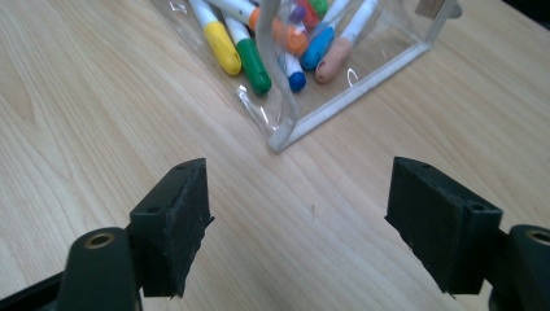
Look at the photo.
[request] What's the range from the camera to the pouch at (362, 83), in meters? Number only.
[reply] 0.234
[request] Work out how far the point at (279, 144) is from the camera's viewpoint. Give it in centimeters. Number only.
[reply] 19.0
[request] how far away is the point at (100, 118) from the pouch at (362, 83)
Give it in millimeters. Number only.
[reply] 197
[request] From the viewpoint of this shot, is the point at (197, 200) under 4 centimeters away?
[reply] No.
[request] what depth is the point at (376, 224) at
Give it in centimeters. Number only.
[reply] 18.1
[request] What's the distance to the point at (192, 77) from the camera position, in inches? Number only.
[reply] 8.3
